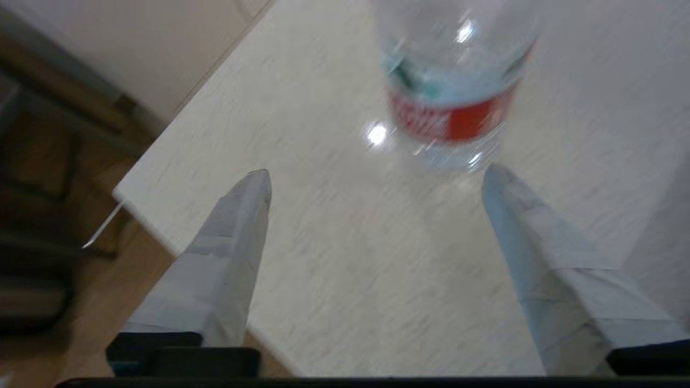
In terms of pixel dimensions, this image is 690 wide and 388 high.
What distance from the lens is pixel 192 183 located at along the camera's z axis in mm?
278

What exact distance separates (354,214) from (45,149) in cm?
188.3

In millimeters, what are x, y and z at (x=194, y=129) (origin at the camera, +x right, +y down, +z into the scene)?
(-132, -57, 296)

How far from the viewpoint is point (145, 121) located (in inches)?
60.76

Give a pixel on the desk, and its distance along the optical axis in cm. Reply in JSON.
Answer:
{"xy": [334, 258], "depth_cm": 23.0}

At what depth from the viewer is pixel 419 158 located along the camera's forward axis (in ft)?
0.780

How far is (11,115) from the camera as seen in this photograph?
83.6cm

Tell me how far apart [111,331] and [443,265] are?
4.741 feet

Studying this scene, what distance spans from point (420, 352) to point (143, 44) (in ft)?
4.545

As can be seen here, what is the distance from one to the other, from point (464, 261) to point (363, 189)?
3.15 inches

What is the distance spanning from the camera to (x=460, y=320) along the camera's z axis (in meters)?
0.200

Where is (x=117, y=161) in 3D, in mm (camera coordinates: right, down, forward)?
(-973, -147, 1454)

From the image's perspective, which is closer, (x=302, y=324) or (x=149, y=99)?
(x=302, y=324)

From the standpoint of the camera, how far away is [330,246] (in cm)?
23.3

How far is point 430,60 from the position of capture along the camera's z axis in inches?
4.85

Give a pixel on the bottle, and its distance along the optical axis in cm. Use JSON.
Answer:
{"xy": [450, 91], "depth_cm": 13.3}

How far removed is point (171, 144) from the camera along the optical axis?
297mm

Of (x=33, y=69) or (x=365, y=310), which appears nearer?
(x=365, y=310)

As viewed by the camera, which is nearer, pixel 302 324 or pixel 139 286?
pixel 302 324
